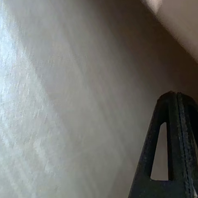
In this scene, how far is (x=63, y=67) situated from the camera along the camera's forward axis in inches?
6.66

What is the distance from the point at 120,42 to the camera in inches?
7.46

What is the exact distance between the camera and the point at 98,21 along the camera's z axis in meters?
0.185

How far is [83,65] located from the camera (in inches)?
6.89

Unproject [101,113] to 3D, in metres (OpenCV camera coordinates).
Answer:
(0.002, 0.009, 0.173)

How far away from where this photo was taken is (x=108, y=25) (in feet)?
0.617

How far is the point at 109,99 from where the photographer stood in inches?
7.00

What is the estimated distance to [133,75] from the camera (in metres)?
0.190

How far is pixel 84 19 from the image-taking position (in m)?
0.181

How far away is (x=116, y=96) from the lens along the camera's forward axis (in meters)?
0.180

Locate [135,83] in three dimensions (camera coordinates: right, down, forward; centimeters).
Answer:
(2.7, -1.1, 19.0)
